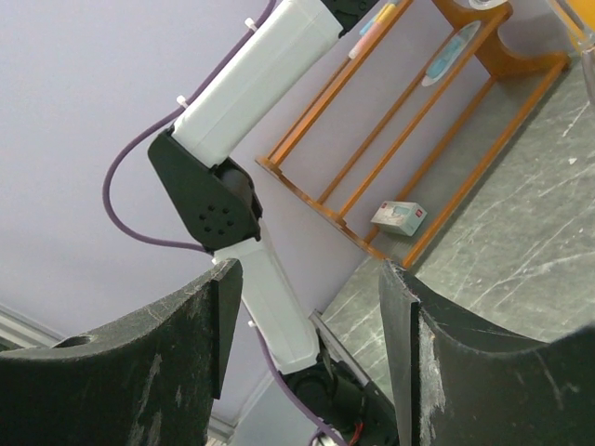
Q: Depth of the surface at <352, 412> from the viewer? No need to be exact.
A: 542 mm
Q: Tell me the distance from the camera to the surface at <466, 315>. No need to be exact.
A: 90 mm
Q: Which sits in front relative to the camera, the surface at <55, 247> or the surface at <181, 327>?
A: the surface at <181, 327>
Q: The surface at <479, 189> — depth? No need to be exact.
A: 683 mm
